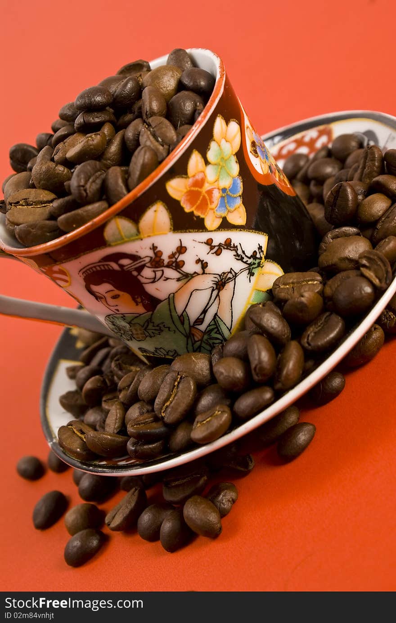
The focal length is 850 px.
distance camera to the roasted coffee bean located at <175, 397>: 18.0 cm
